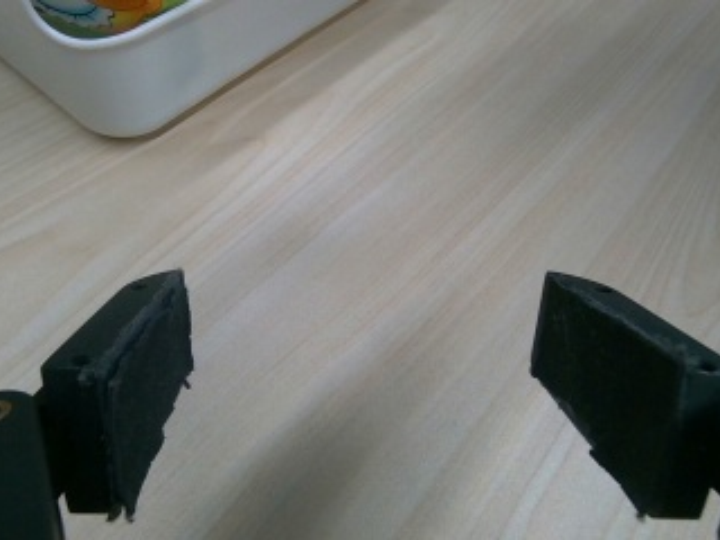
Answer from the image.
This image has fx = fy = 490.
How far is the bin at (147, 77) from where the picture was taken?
~6.4 in.

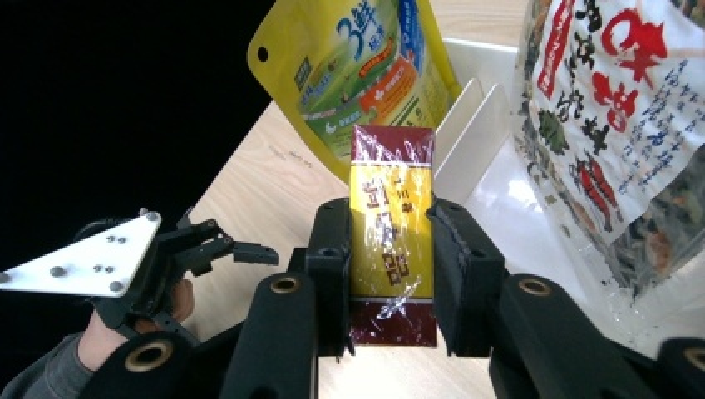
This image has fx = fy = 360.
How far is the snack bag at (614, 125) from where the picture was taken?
~6.2 in.

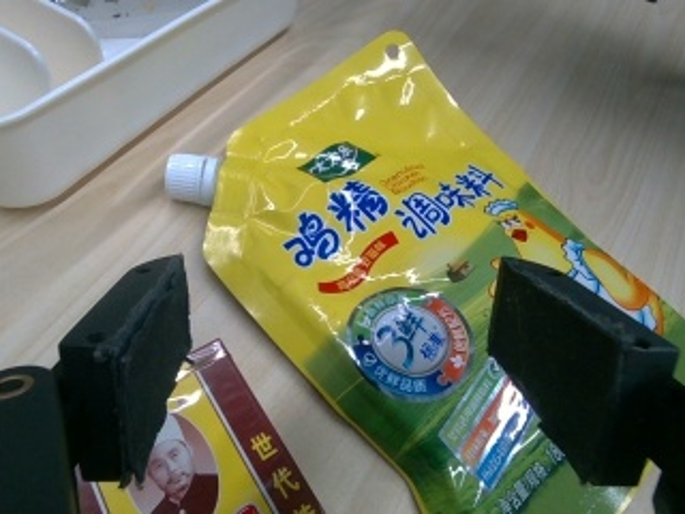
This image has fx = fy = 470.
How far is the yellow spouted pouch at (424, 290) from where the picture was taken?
~6.9 in.

